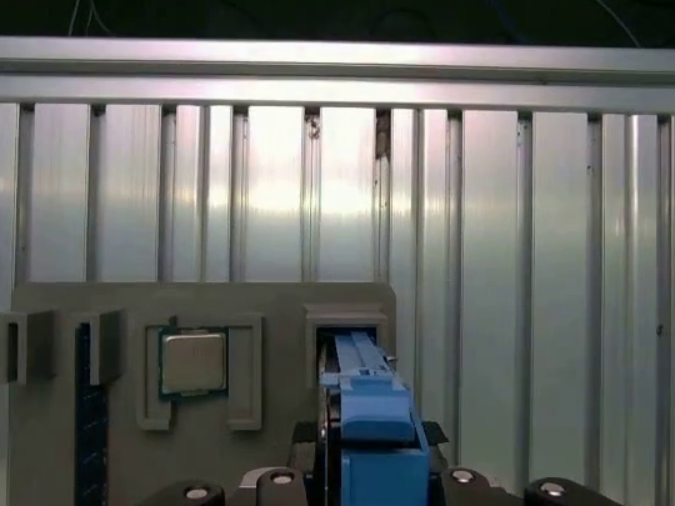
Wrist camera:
### For this image, is the camera closer to pixel (494,476) or not, when compared with the disk at pixel (370,416)?
no

### What's the distance from my viewpoint to the holder at pixel (275,310)? I need it in millimeters.
about 265 mm

### Along the viewing direction, how far away is the small square chip at pixel (193,364)? I need it in millimeters.
about 255 mm

### how far away is the ribbed metal table at pixel (536,272) from the camera in this shot
I need it in millimeters.
about 279 mm

### For the log: distance between the disk at pixel (370,416) and the small square chip at pixel (193,364)? I need it in millimeters.
about 158 mm

### distance from the ribbed metal table at pixel (536,272) to pixel (481,337)? I need it in millimeters.
about 48 mm

### What depth does the camera see pixel (261,295) at? I need it in millimeters.
about 265 mm

### How far back from the lens is pixel (373,291)? I need it in millimeters.
about 268 mm

